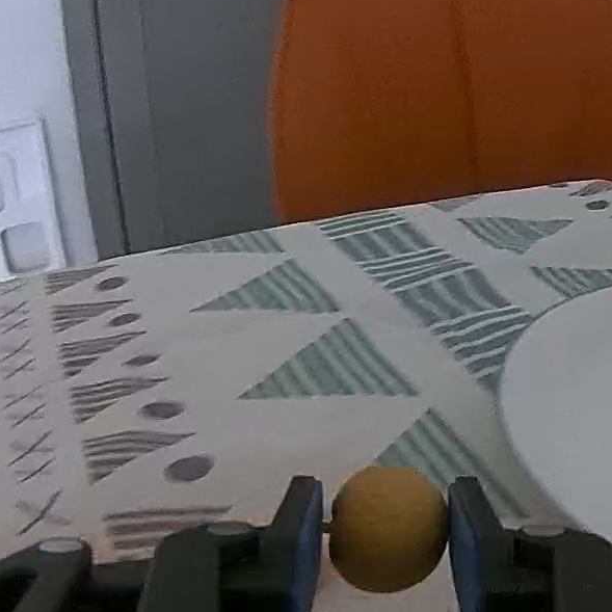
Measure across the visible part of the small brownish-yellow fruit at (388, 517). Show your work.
Physical size: about 2.2 cm
Edge pixels: (388, 468), (388, 592)
Apparent size = 592 - 468 = 124 px
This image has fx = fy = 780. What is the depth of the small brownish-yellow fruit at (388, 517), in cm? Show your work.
Distance = focal length * physical size / apparent size = 780 * 2.2 / 124 = 13.8 cm
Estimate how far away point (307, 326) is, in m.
0.390
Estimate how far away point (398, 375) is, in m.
0.356
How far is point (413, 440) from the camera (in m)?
0.317
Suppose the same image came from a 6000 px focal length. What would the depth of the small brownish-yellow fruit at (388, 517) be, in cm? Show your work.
Distance = focal length * physical size / apparent size = 6000 * 2.2 / 124 = 106.5 cm
